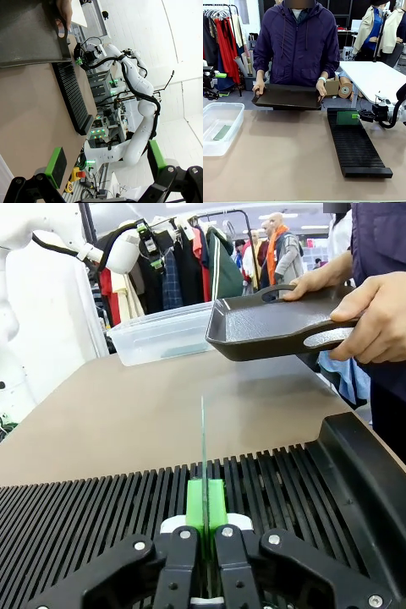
When the point at [213, 283] and the rack at pixel [337, 483] are compared by camera distance, the farther is the point at [213, 283].
The point at [162, 387] is more remote from the camera than the point at [26, 555] by 375 millimeters.
From where the picture was taken, the point at [369, 513] is about 175 millimeters away.
From the viewpoint of this photo, the point at [332, 435] is 250 millimeters away.
